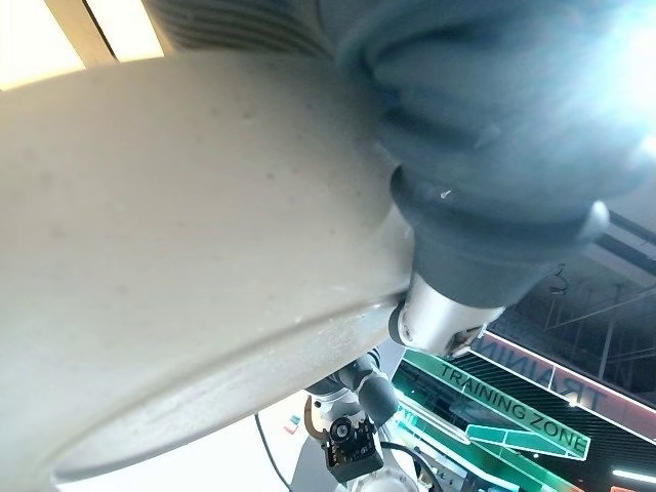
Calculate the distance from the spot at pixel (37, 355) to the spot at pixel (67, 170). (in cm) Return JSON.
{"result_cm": 4.3}
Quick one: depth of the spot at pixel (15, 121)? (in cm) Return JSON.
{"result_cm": 6.6}
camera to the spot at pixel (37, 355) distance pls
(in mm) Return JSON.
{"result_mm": 73}
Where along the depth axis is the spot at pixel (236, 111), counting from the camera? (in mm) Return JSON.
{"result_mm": 79}
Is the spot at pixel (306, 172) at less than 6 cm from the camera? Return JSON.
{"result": false}
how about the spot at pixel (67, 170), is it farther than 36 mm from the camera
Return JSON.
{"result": true}
